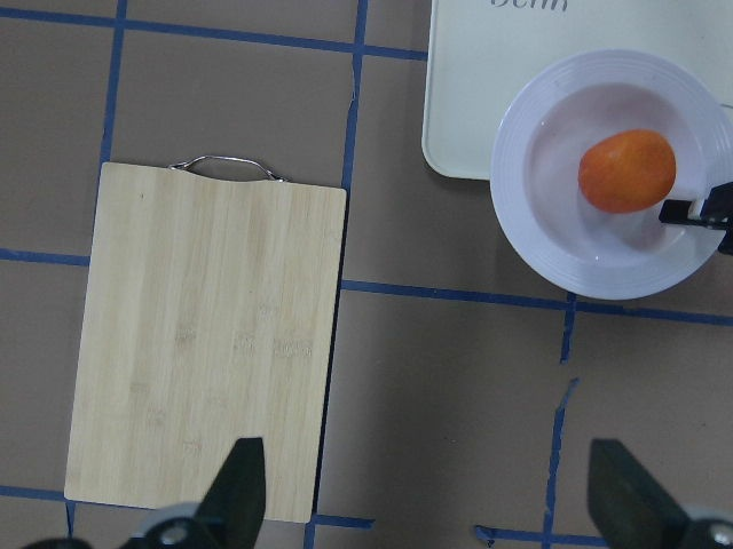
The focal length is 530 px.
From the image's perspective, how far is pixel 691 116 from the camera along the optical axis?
435mm

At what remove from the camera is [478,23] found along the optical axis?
21.20 inches

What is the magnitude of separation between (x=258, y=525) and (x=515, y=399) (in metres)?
0.434

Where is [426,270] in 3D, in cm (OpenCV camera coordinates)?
(5.8, -0.6, 53.7)

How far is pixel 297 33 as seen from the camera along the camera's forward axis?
21.13 inches

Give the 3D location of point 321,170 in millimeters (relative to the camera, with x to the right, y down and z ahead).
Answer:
(-49, -107, 535)

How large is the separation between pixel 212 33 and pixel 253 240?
0.214 metres

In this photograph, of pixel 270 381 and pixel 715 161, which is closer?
pixel 715 161

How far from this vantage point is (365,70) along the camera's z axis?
538 mm

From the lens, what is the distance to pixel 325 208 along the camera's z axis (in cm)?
52.9

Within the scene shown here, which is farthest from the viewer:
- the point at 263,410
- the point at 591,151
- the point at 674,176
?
the point at 263,410

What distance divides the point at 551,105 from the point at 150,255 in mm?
396

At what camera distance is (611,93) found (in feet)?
1.457

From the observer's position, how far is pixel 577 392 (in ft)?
1.760

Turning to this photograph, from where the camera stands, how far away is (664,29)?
54.4 centimetres

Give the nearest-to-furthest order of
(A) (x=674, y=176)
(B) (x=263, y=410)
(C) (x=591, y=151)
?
(A) (x=674, y=176), (C) (x=591, y=151), (B) (x=263, y=410)

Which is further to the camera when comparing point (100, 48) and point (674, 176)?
point (100, 48)

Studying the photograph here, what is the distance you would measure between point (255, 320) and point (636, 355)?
0.384 meters

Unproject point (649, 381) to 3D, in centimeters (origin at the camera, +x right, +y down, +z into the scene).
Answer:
(28.5, 10.7, 53.9)

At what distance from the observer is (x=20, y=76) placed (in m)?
0.528

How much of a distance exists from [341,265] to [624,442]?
0.338 meters

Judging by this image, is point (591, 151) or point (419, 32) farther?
point (419, 32)

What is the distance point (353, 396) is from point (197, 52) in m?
0.380
